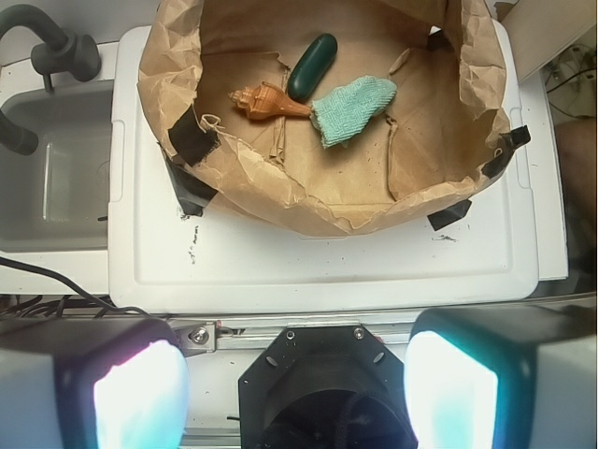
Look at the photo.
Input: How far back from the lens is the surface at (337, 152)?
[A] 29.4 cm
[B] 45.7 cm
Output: A
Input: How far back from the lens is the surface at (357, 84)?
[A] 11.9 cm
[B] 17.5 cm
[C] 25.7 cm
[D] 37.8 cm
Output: C
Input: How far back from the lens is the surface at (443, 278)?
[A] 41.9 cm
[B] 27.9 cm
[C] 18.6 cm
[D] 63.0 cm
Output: B
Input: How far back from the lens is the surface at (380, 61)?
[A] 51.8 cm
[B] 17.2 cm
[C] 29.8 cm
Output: C
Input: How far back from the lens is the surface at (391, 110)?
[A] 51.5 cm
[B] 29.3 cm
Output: B
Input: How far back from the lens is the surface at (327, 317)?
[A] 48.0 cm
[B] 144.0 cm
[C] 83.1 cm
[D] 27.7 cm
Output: D
